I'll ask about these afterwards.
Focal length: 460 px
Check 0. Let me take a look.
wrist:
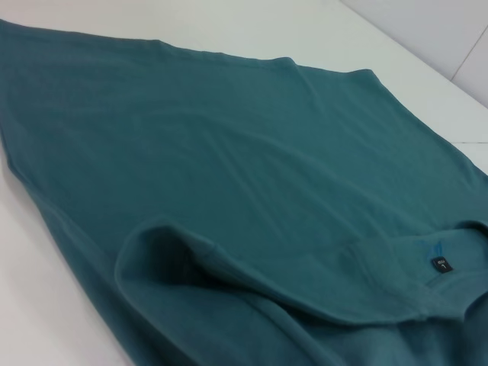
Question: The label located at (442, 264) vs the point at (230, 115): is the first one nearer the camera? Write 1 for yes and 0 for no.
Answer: 1

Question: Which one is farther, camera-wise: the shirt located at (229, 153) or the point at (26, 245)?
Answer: the shirt located at (229, 153)

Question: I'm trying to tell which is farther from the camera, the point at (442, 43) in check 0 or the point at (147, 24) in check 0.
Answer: the point at (442, 43) in check 0

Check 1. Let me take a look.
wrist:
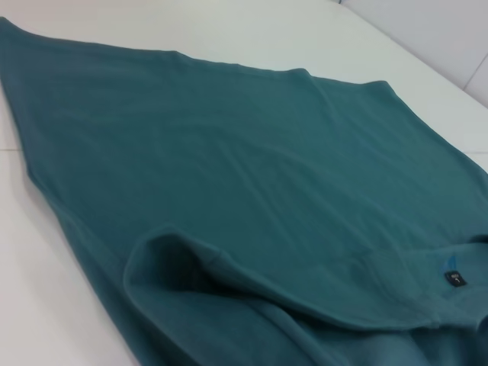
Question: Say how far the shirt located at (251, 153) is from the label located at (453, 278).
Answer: 19.9 cm

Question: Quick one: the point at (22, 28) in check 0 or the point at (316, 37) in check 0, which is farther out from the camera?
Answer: the point at (316, 37) in check 0

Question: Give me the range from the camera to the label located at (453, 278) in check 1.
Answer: 38.2 cm

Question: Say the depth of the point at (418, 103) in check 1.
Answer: 73.7 cm

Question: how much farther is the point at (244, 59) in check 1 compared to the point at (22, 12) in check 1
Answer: 12.6 cm

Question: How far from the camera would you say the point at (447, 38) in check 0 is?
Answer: 91.2 cm

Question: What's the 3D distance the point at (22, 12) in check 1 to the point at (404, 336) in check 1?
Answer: 47.2 cm

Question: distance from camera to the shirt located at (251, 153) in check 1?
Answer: 42.4 cm

